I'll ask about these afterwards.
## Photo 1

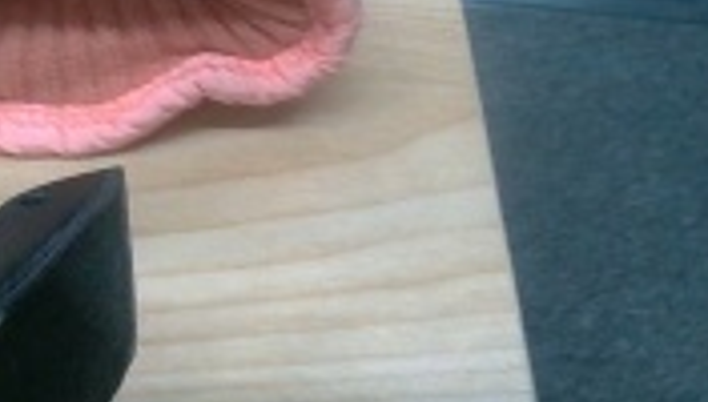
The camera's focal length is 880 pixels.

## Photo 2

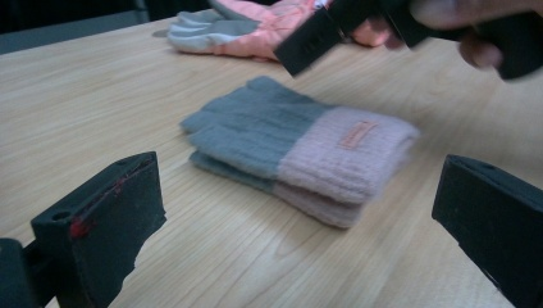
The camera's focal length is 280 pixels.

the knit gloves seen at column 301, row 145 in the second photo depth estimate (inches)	6.5
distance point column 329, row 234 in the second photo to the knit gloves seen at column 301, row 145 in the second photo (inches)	2.0
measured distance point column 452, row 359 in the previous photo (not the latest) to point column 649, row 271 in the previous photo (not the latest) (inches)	34.3
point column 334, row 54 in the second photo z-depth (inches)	14.3
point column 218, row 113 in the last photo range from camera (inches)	8.4
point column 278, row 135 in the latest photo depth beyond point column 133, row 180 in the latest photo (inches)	4.0
